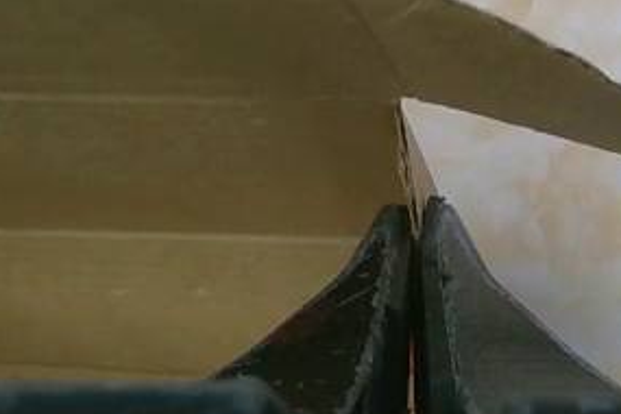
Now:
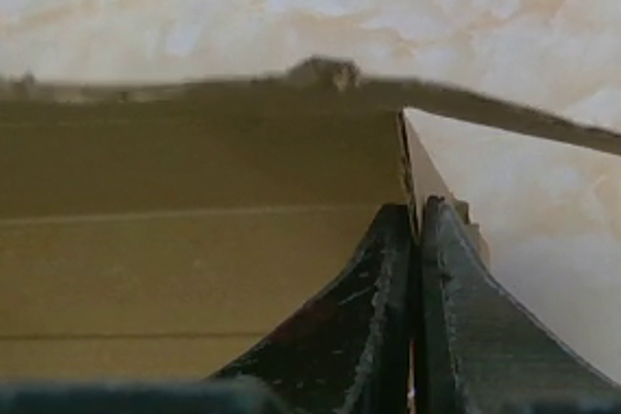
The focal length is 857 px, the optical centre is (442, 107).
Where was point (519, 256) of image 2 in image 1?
hidden
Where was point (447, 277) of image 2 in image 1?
on the gripper
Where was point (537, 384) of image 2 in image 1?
on the gripper
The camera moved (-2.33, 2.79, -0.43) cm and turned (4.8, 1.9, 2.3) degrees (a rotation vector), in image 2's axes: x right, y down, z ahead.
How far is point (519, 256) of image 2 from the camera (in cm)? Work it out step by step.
In image 1: hidden, so can't triangulate
Estimated depth ≈ 24.4 cm
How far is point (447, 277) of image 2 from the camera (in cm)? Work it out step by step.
In image 1: it moves with the camera, so can't triangulate
Estimated depth ≈ 10.7 cm
